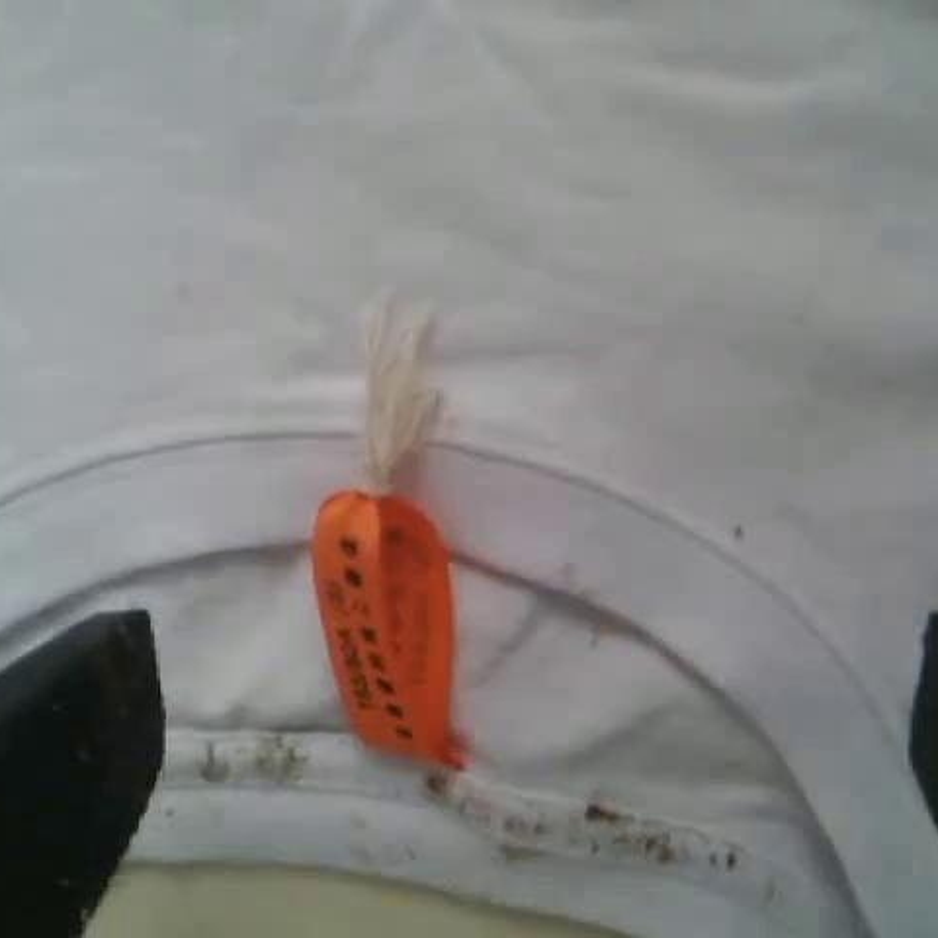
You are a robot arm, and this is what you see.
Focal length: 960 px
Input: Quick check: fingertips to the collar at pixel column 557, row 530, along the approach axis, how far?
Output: 35 millimetres.
